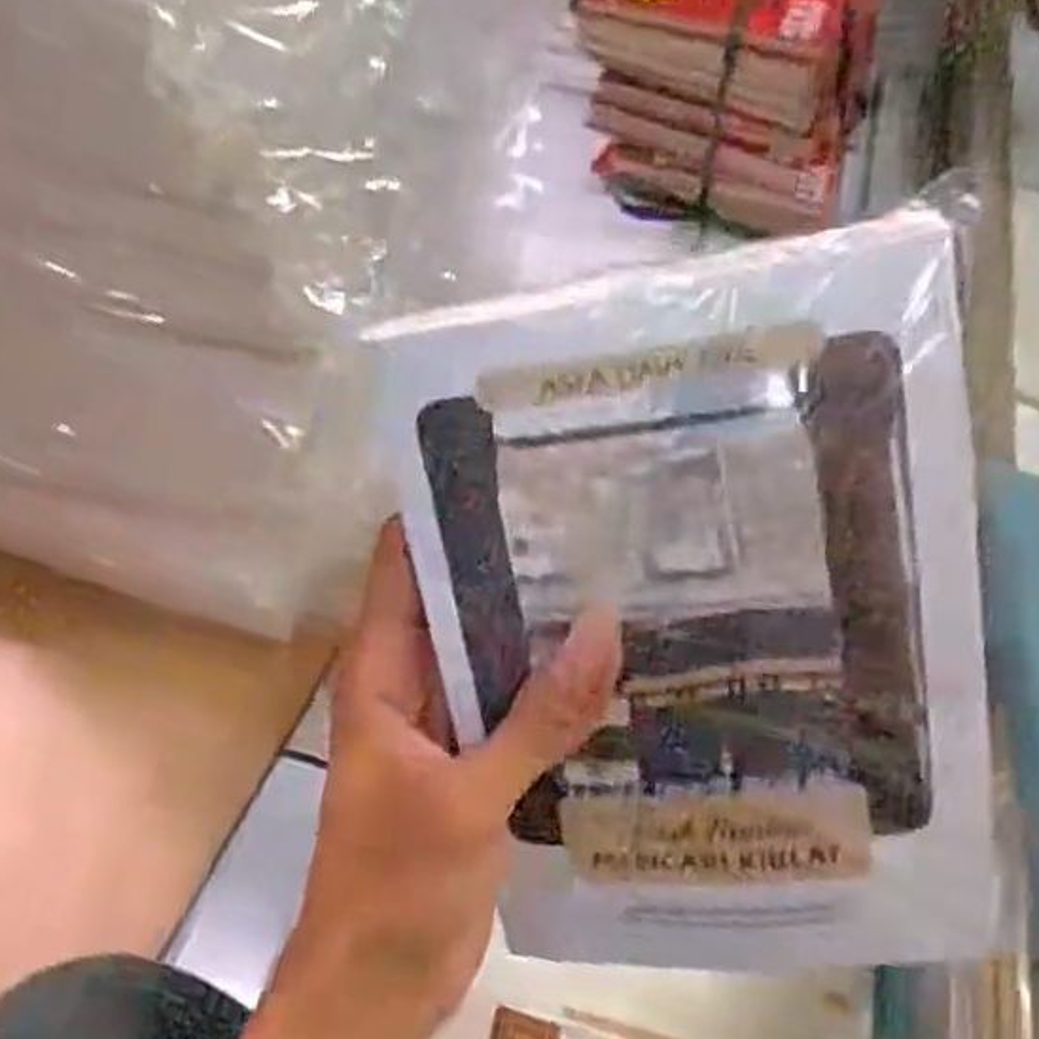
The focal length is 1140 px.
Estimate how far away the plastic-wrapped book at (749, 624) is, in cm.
29.7
